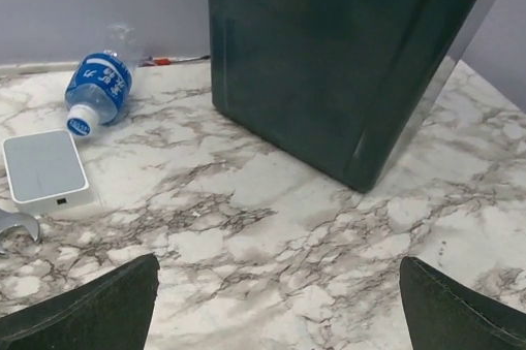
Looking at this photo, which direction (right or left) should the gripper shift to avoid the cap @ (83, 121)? right
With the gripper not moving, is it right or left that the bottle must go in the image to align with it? right
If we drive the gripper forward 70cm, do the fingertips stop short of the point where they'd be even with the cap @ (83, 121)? no
